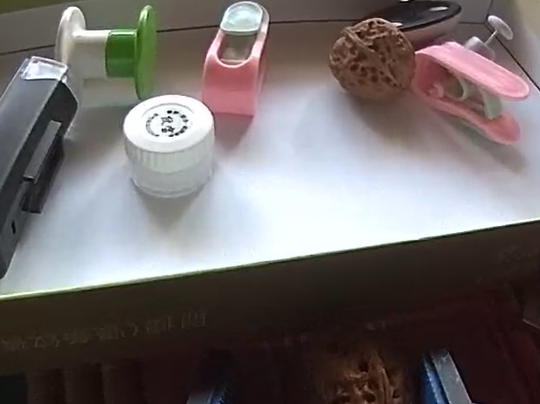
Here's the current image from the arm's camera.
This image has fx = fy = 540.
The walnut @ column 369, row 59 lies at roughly 17.9 centimeters from the camera.
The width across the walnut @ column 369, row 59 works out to 2.9 centimeters.
